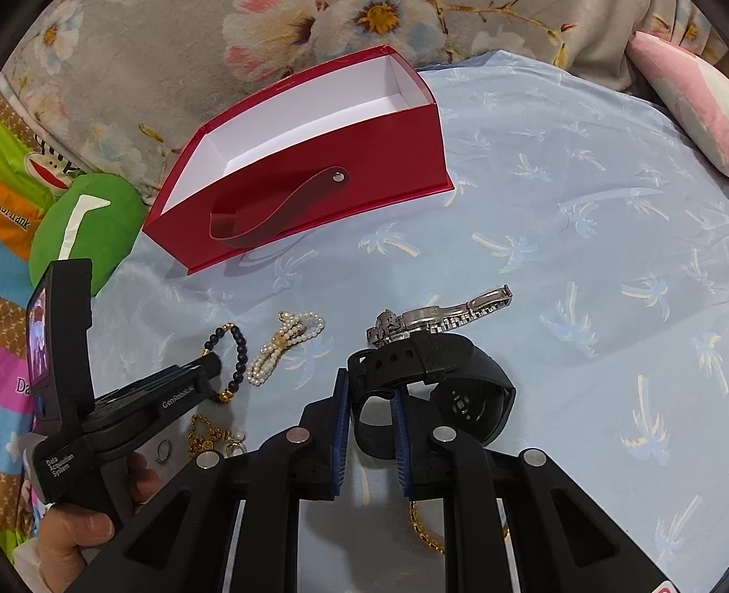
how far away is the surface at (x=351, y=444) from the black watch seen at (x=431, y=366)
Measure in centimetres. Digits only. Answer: 8.3
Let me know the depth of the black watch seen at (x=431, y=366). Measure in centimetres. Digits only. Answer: 10.8
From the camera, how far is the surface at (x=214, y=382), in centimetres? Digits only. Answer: 21.4
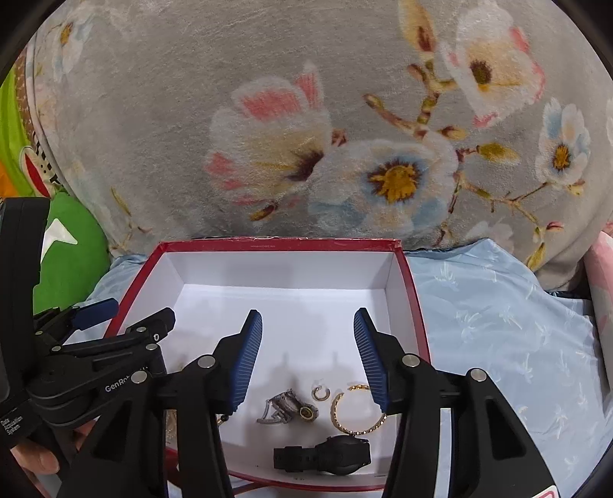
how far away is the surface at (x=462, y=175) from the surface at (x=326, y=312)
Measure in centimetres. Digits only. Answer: 26.9
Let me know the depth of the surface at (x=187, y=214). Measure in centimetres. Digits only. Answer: 36.9
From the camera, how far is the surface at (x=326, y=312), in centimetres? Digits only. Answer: 30.3
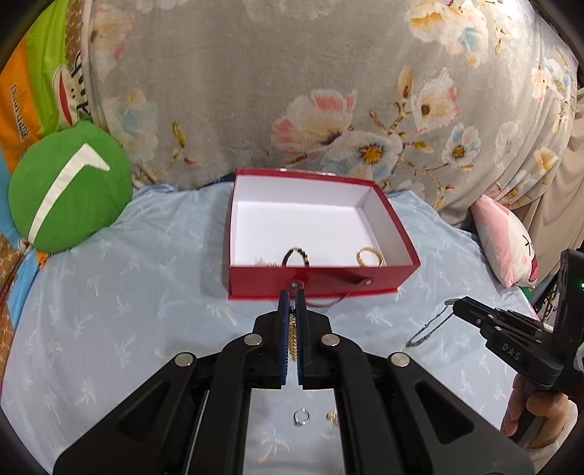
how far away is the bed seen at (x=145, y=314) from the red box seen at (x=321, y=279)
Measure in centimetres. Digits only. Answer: 28.5
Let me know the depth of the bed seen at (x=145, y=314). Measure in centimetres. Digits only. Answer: 28.5
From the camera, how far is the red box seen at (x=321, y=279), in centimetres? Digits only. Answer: 33.5
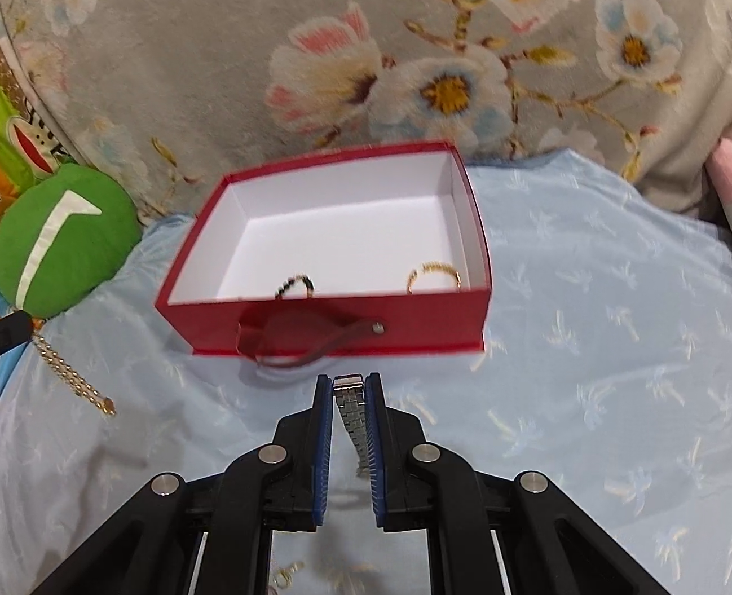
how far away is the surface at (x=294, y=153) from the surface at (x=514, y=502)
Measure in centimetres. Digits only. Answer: 56.1
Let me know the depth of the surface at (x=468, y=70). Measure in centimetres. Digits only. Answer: 38.8
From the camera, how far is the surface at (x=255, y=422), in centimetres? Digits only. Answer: 30.3
